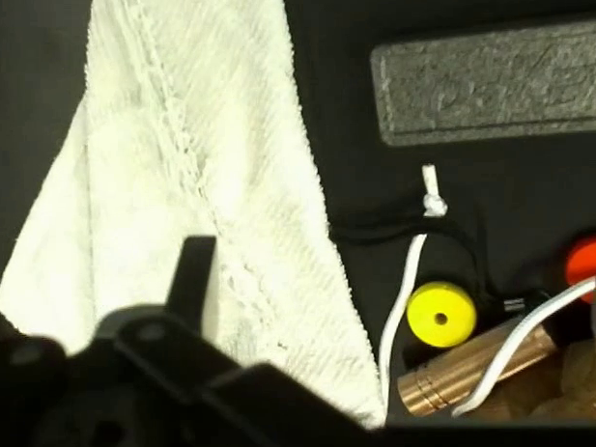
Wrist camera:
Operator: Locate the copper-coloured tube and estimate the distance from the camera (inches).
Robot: [476, 370], 15 in
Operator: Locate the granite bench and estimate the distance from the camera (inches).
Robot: I can't tell, because I don't see any granite bench.
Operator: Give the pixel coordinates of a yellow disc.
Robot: [442, 315]
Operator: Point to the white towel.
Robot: [195, 100]
